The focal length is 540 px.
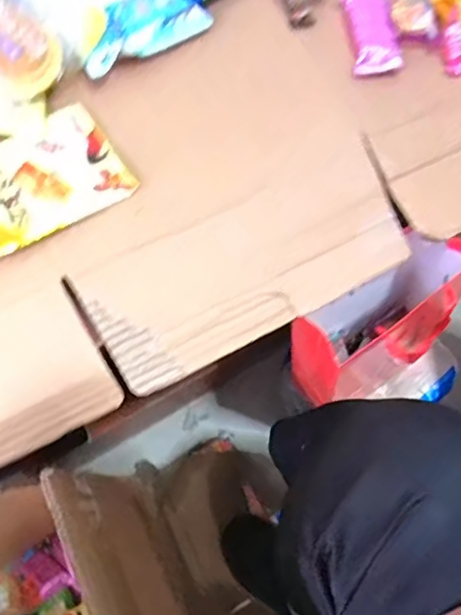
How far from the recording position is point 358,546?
32.8 cm

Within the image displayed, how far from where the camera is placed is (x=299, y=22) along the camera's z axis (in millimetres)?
526

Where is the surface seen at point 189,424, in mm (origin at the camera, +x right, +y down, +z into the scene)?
(-66, 193, 877)

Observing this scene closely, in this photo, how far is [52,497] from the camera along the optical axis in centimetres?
43.8

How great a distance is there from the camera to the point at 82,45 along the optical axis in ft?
1.632

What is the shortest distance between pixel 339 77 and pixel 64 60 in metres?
0.243

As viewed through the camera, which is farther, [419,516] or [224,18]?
[224,18]

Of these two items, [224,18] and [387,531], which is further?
[224,18]

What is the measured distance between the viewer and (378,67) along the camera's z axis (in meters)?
0.507

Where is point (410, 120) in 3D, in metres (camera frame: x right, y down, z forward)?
(0.169, -0.173, 0.513)

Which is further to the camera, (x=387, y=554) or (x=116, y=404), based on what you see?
(x=116, y=404)

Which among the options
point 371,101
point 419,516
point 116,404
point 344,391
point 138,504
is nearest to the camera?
point 419,516

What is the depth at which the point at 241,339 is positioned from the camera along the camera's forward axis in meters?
0.466

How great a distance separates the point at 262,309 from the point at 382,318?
31.2 centimetres

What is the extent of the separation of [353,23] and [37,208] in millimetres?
333

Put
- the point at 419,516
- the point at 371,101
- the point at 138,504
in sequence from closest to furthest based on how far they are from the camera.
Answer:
1. the point at 419,516
2. the point at 371,101
3. the point at 138,504

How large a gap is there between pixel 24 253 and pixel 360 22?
0.367m

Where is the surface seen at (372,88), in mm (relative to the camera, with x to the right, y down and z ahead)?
(131, -199, 508)

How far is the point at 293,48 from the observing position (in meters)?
0.519

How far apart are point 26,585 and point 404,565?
0.653 meters

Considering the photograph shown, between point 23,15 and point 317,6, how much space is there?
0.261m

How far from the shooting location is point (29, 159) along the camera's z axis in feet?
1.574

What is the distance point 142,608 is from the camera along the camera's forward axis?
1.610 ft
